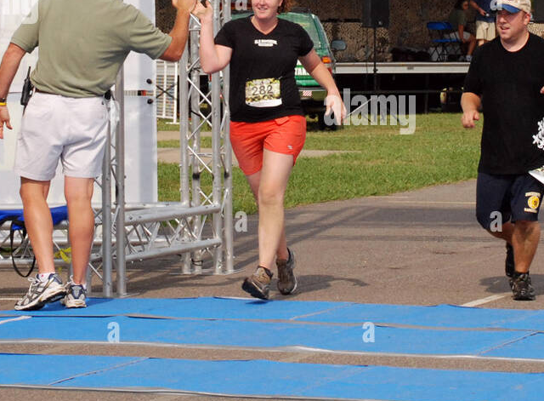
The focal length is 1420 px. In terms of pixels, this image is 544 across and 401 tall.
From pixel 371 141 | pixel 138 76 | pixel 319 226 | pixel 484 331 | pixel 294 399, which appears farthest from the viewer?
pixel 371 141

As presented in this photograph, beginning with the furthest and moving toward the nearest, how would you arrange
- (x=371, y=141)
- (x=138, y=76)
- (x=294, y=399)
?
(x=371, y=141)
(x=138, y=76)
(x=294, y=399)

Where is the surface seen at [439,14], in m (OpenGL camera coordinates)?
(4.53, 5.03, -37.97)

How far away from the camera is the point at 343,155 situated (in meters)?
20.7

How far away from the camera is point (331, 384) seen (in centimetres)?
669

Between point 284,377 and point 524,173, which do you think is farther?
point 524,173

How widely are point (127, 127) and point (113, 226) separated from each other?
918 millimetres

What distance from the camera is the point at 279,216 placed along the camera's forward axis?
910 centimetres

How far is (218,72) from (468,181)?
7917mm

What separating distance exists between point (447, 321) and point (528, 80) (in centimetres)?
183

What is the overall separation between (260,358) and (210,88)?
3492 mm

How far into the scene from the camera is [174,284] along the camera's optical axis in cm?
1037

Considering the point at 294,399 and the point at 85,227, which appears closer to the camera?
the point at 294,399

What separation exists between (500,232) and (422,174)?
858 cm

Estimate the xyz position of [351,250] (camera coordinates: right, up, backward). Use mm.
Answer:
(656, -414, -11699)

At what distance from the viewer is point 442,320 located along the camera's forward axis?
8.35 m

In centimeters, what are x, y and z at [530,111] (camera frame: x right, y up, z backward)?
(169, 58, -916)

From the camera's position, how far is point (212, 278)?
1057 cm

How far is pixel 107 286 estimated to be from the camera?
9.76 m

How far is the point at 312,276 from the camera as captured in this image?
34.0ft

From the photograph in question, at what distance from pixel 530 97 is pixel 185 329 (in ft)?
9.01

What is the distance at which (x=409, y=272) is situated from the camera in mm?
10417

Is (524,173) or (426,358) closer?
(426,358)
